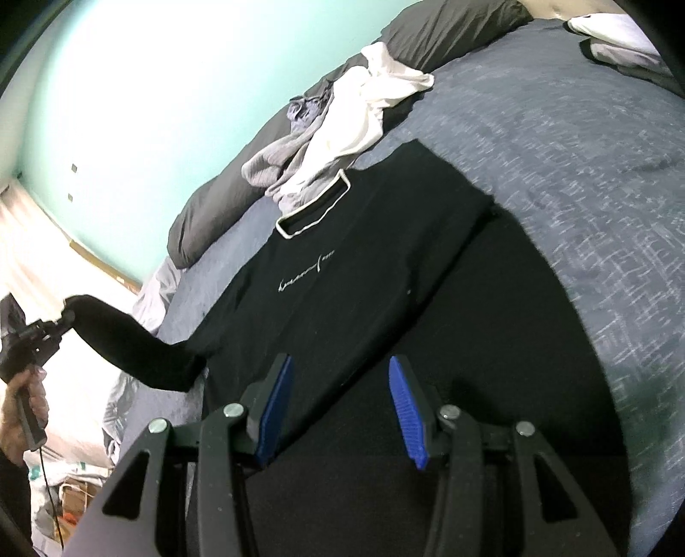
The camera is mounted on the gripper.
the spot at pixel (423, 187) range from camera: 25 cm
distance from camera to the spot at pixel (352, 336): 22 cm
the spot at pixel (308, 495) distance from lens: 15 cm
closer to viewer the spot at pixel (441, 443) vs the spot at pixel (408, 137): The spot at pixel (441, 443)
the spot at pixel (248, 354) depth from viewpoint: 32 cm
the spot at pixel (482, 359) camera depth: 14 cm
